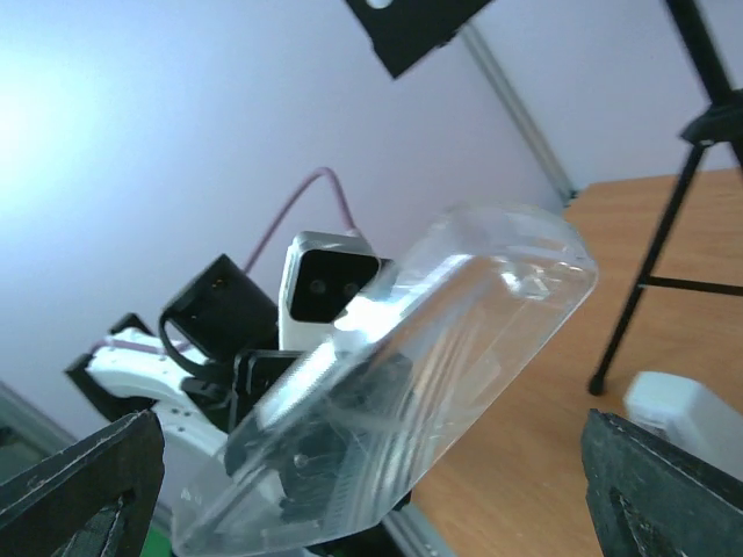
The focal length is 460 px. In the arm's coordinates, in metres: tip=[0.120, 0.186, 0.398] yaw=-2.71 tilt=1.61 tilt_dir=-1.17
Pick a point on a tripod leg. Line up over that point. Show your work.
Tripod leg: at (698, 151)
Spot straight below the gripper: (371, 437)
Gap right in the image ≈ 0.230 m
Gap up in the image ≈ 0.320 m
Image right, in the arm's axes = (cos(yaw), sin(yaw)) = (cos(-2.71), sin(-2.71)) = (-0.908, -0.418)
Image up, in the arm's axes = (-sin(yaw), cos(yaw)) = (0.418, -0.908)
Move = gap right · image right + gap up · image up = 0.230 · (-0.908, -0.418) + 0.320 · (0.418, -0.908) = (-0.075, -0.387) m
Target = tip + move = (0.120, 0.186) + (-0.075, -0.387) = (0.045, -0.201) m
Distance to move = √((-0.075)² + (-0.387)²) = 0.394 m
Lined up before moving (within 0.02 m)? 0.394 ≥ 0.02, so no
